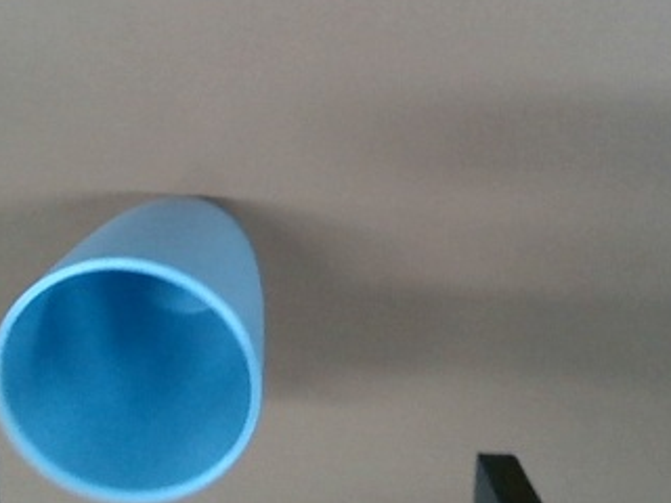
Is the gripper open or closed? It's not clear, as only a small dark piece that may be part of the gripper is visible at the bottom edge.
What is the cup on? The cup is on a plain greyish-beige surface.
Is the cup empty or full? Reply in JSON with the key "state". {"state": "empty"}
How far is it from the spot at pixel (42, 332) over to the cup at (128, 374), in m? 0.046 metres.
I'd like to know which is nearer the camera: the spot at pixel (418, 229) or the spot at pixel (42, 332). The spot at pixel (42, 332).
